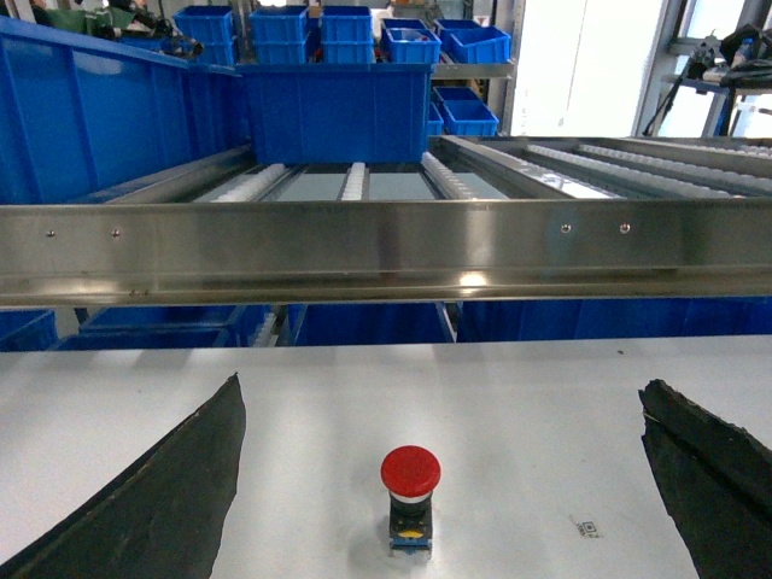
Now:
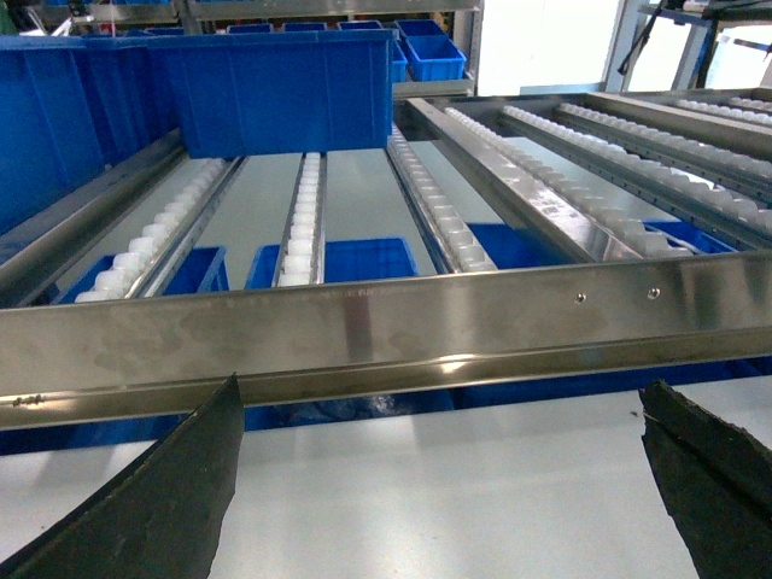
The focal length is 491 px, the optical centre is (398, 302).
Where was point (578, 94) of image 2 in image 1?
[595, 138]
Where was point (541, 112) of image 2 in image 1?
[560, 149]
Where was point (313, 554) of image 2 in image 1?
[347, 420]
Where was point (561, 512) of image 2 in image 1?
[551, 408]
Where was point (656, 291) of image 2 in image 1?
[627, 226]
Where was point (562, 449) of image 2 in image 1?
[556, 370]
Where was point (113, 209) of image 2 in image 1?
[199, 187]
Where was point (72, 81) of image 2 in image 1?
[177, 92]
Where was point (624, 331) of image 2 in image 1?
[602, 260]
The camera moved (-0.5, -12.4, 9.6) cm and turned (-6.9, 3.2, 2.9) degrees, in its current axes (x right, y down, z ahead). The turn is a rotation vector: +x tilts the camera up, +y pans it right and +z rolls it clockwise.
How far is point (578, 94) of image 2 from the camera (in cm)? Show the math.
Match in image 1: (595, 138)
Lens distortion: small
Without the rotation = (595, 138) rotated by (6.9, -3.2, -2.9) degrees = (563, 64)
Disparity in y = 64 - 94 = -30 px
Pixels from centre = 64 - 302 = -238 px
Depth = (focal length * move down - pixels from centre * move ahead) / disparity = (491 * (-12.4) - (-238) * 9.6) / (-30) = (-6088.4 - (-2284.8)) / (-30) = -3803.6 / (-30) = 126.8 cm
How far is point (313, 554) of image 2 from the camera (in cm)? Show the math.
Match in image 1: (347, 420)
Lens distortion: small
Without the rotation = (347, 420) rotated by (6.9, -3.2, -2.9) degrees = (325, 363)
Disparity in y = 363 - 554 = -191 px
Pixels from centre = 363 - 302 = 61 px
Depth = (focal length * move down - pixels from centre * move ahead) / disparity = (491 * (-12.4) - 61 * 9.6) / (-191) = (-6088.4 - 585.6) / (-191) = -6674 / (-191) = 34.9 cm
